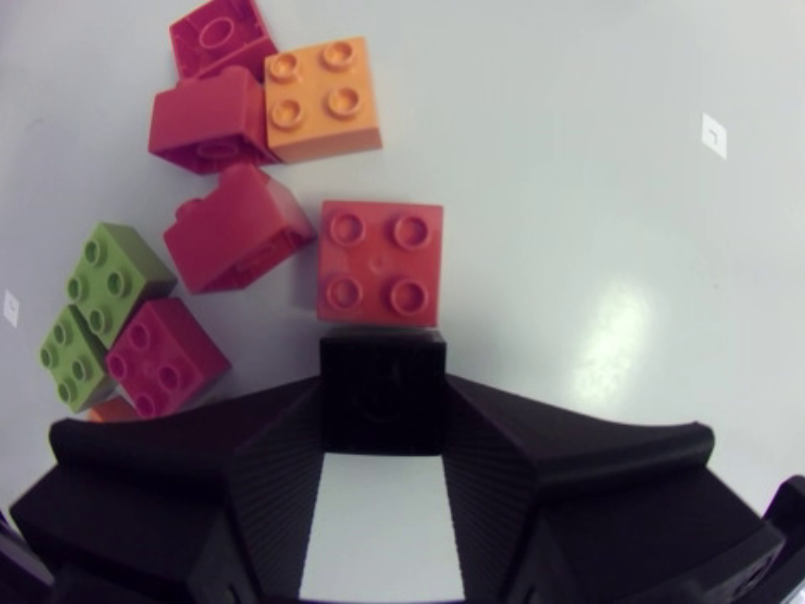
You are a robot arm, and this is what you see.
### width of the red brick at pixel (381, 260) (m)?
My estimate is 0.031m.

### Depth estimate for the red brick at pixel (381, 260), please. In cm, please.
Its depth is about 9.6cm.

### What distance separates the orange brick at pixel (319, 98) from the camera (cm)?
The camera is 9.6cm from the orange brick at pixel (319, 98).

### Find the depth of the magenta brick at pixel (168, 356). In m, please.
Close to 0.101m.

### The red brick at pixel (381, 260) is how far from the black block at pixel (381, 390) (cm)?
Estimated: 3.2cm.

